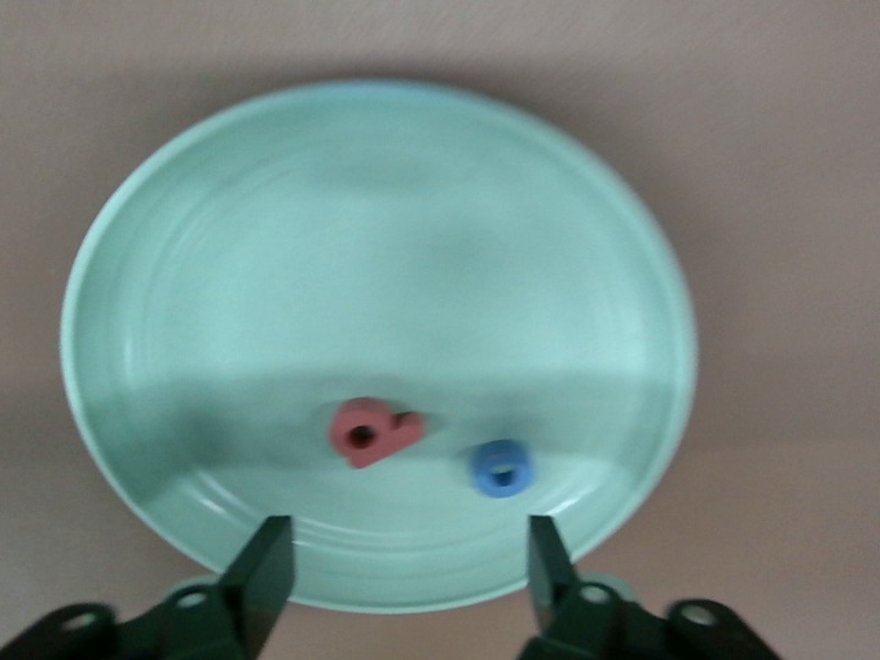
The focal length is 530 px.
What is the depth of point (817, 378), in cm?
20.5
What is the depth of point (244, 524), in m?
0.208
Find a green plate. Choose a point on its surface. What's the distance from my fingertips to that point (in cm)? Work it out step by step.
Where the fingertips would meet: at (410, 537), depth ≈ 16.4 cm
Green plate: at (404, 244), depth ≈ 17.0 cm
Forward = object depth - fingertip depth = 17.0 - 16.4 = 0.6 cm
Right of the fingertips ≈ -0.2 cm
Down from the fingertips ≈ -9.1 cm
Distance = √(forward² + right² + down²) = √(0.6² + (-0.2)² + (-9.1)²) = 9.1 cm
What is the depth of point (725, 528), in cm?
24.0
